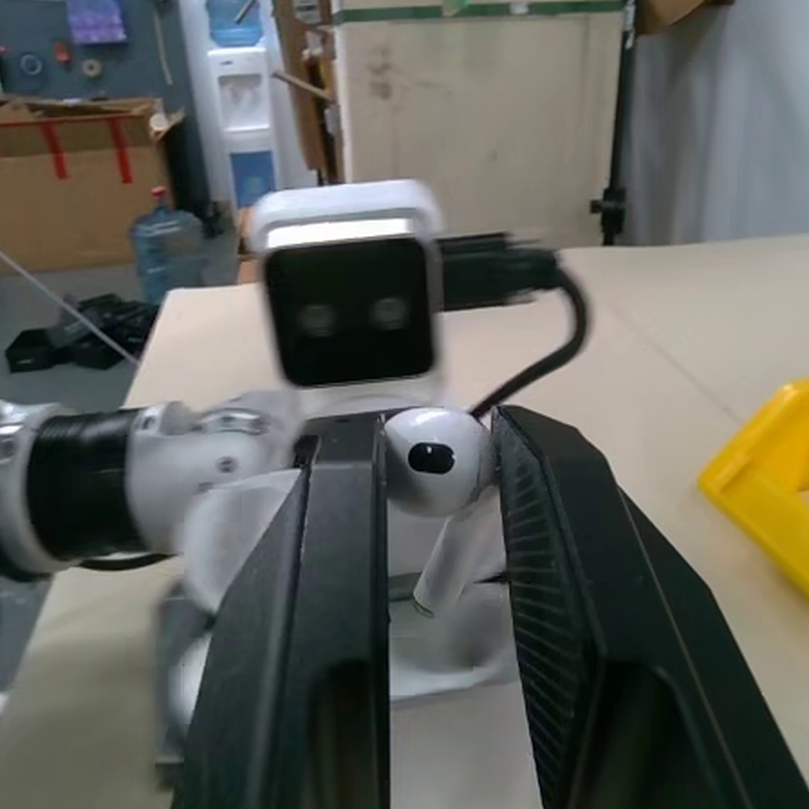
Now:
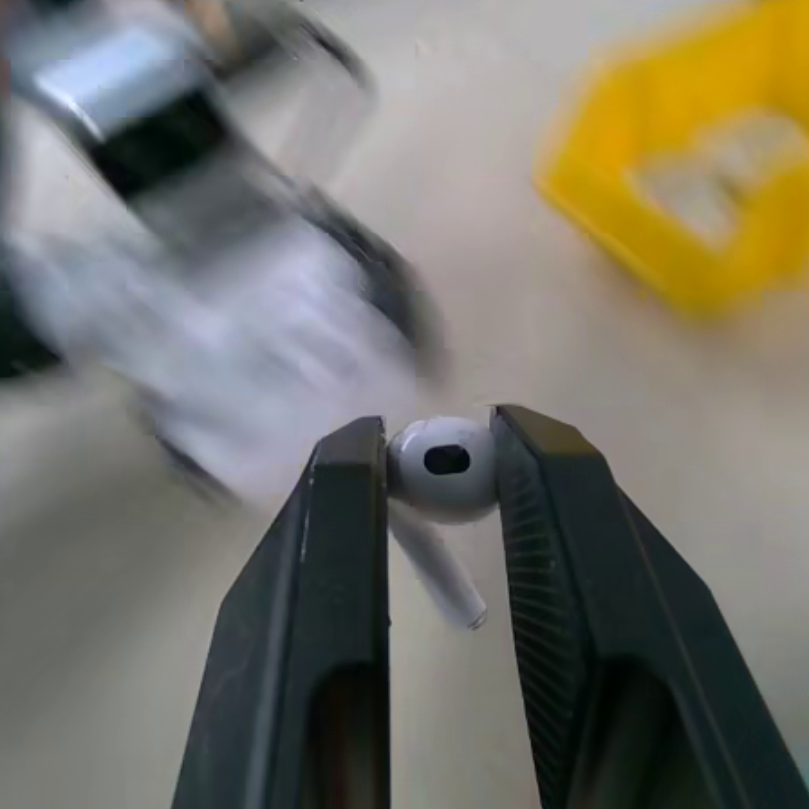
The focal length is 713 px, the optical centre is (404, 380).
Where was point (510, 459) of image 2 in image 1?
on the gripper
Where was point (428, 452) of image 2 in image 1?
moved
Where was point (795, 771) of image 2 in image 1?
on the gripper
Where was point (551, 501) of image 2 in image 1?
on the gripper
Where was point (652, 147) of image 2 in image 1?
out of view
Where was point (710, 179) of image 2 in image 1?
out of view
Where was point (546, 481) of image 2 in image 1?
on the gripper
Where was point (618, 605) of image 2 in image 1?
on the gripper
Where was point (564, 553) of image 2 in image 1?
on the gripper
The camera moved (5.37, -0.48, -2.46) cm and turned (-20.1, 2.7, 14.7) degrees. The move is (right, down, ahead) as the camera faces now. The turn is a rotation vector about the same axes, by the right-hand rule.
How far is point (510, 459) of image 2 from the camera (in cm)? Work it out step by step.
Match in image 1: it moves with the camera, so can't triangulate
Depth by eye ≈ 8.9 cm
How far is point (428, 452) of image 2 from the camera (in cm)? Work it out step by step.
Match in image 1: it moved, so can't triangulate
Depth by eye ≈ 9.8 cm
